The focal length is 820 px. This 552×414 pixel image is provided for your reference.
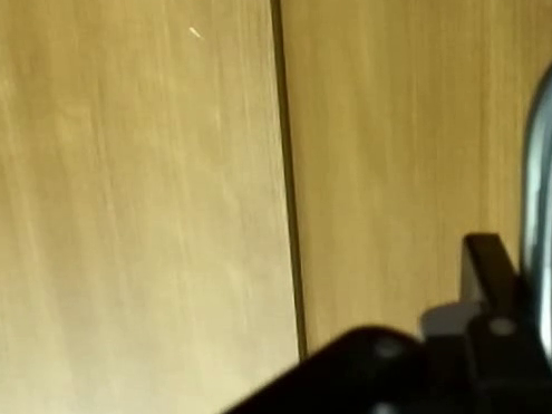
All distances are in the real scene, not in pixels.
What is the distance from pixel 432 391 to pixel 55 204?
492 mm

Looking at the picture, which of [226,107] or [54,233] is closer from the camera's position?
[226,107]

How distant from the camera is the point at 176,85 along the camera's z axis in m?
0.501

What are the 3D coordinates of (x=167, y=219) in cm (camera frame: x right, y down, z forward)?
(-6.7, 0.8, 53.4)

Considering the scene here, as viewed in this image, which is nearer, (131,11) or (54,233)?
(131,11)

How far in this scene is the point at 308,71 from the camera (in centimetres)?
43.9

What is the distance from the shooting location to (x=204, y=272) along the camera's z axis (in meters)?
0.533

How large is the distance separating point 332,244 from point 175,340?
0.152 meters

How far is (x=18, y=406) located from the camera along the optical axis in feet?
2.170

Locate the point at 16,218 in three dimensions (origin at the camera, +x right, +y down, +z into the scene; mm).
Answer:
(-179, 8, 602)

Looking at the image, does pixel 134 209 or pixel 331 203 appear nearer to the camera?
pixel 331 203

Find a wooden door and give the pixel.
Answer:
(427, 143)

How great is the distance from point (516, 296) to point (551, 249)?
0.011 meters

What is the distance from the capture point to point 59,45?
0.537 meters

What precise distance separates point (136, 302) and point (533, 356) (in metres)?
0.473

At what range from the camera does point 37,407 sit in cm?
64.9

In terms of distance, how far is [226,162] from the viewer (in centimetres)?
49.9

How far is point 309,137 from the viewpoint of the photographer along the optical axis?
18.06 inches
